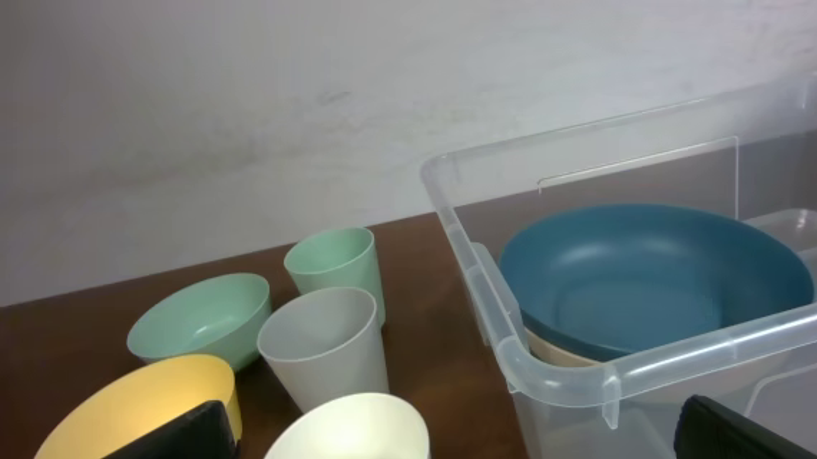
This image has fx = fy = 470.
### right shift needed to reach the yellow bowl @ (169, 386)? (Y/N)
N

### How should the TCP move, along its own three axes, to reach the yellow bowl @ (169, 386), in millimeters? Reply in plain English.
You'd move 214 mm to the left, 161 mm down and 192 mm forward.

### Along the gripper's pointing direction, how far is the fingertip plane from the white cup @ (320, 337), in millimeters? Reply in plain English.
That'd be 202 mm.

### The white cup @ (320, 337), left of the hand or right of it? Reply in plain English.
Left for the white cup @ (320, 337).

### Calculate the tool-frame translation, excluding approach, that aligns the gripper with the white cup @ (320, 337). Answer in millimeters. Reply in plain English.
The in-plane displacement from the gripper axis to the white cup @ (320, 337) amounts to 100 mm to the left and 124 mm down.

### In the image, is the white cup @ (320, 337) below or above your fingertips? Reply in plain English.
The white cup @ (320, 337) appears above the fingertips in the image.

